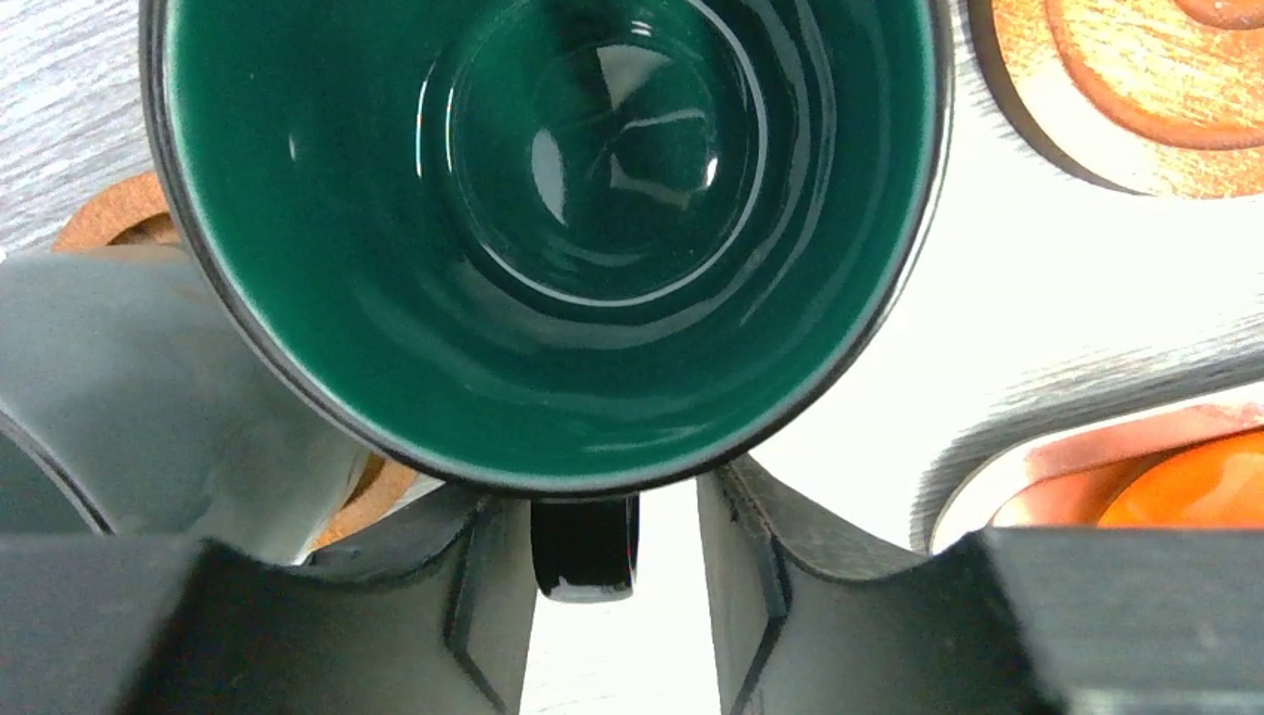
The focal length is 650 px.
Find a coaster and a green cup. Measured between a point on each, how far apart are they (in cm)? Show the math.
Coaster: pixel (124, 216), depth ≈ 16.1 cm
Green cup: pixel (555, 212), depth ≈ 14.7 cm
Offset in the image plane ≈ 11.1 cm
Depth offset = 16.1 − 14.7 = 1.4 cm
Total distance = √(offset in the image plane² + depth offset²) = √(11.1² + 1.4²) = 11.2 cm
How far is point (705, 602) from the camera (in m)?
0.197
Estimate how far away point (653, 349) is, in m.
0.121
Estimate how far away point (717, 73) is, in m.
0.137
